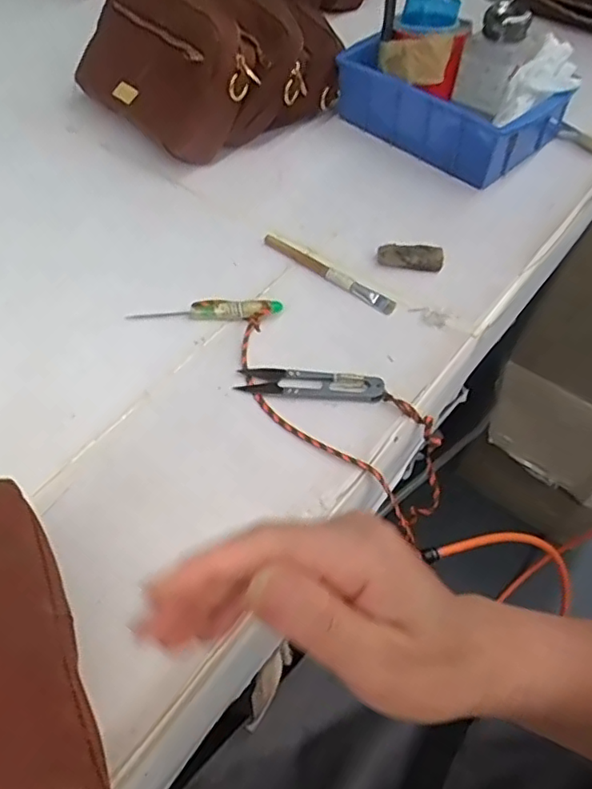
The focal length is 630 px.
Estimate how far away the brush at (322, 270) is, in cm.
50.2
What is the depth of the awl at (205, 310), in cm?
47.5
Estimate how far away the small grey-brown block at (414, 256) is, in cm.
51.0
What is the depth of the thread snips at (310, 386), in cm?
43.5
